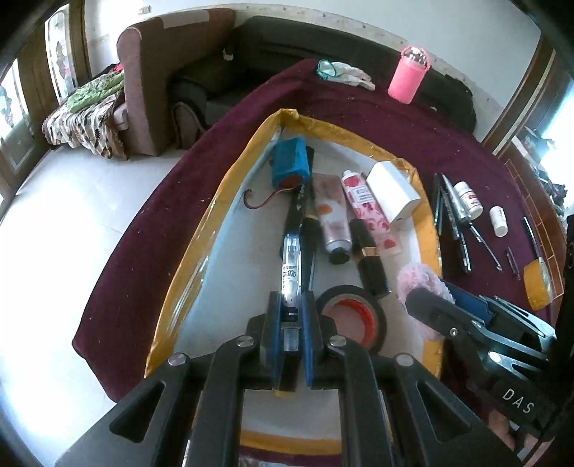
Measured from the camera, the closer of the surface at (327, 220) and the surface at (281, 426) is the surface at (281, 426).
The depth of the surface at (182, 341) is 127 millimetres.
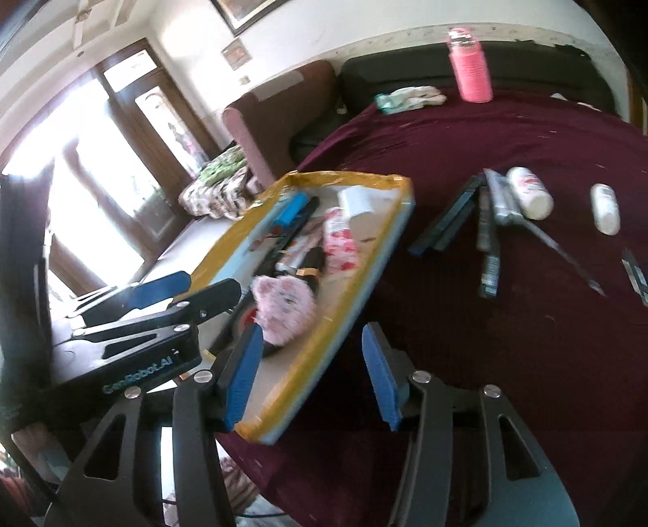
Measured from the camera, the closer of the surface at (497, 408) and the surface at (221, 326) is the surface at (497, 408).
The depth of the surface at (476, 236) is 205 millimetres.
